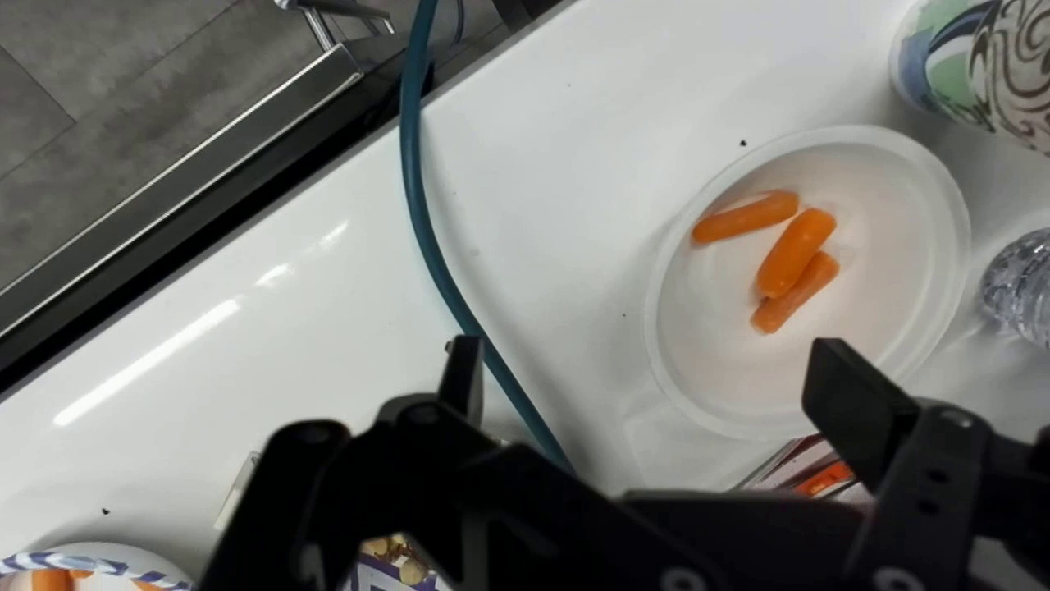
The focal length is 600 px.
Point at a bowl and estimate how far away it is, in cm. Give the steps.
Position in the image: (858, 171)
Endpoints: (652, 369), (958, 187)
Span in the image = √((958 - 652)² + (369 - 187)²) = 356 px
True span ≈ 15.0 cm
Distance = focal length × true span / span in the image = 600 × 15.0 / 356 = 25.3 cm
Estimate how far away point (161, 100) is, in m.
1.039
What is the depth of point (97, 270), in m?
0.328
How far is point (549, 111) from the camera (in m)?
0.272
